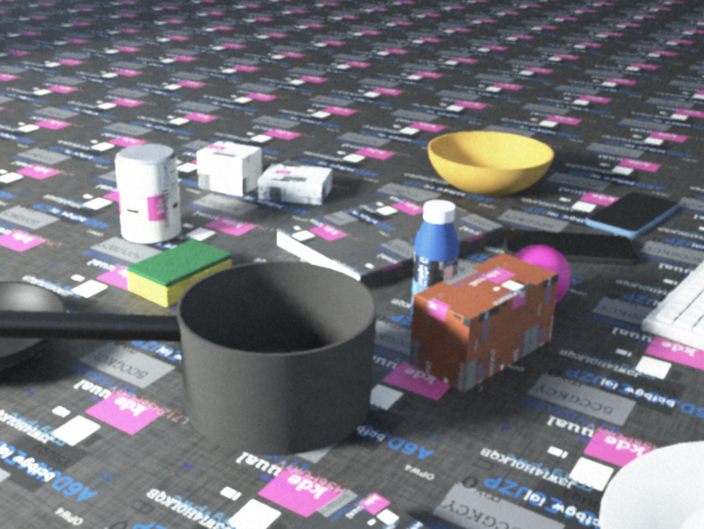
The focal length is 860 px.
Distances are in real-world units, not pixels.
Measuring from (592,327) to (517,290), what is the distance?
0.14 meters

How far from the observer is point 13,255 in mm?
1027

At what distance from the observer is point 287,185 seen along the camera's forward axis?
1198mm

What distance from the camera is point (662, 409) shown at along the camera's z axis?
2.536ft

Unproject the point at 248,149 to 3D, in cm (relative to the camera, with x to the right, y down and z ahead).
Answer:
(-15.0, -16.8, 124.5)

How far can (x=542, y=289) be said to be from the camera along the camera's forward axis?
2.724 feet

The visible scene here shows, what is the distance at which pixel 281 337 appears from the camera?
0.84 m

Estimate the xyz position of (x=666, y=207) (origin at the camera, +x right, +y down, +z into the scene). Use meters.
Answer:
(0.430, -0.079, 1.198)

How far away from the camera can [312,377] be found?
67.2cm

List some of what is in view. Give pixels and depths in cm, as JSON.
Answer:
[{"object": "can", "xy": [148, 194], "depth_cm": 103.3}, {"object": "pot", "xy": [241, 382], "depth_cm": 66.9}, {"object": "box", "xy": [230, 167], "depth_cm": 121.5}]

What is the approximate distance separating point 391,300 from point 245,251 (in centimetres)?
21.2

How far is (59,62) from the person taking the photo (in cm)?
200.3

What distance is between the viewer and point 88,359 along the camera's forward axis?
2.695 ft

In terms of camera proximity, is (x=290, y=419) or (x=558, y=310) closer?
(x=290, y=419)

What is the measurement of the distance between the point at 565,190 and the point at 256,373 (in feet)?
2.45

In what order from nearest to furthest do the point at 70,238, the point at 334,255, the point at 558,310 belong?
1. the point at 558,310
2. the point at 334,255
3. the point at 70,238

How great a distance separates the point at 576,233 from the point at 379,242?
0.857 ft
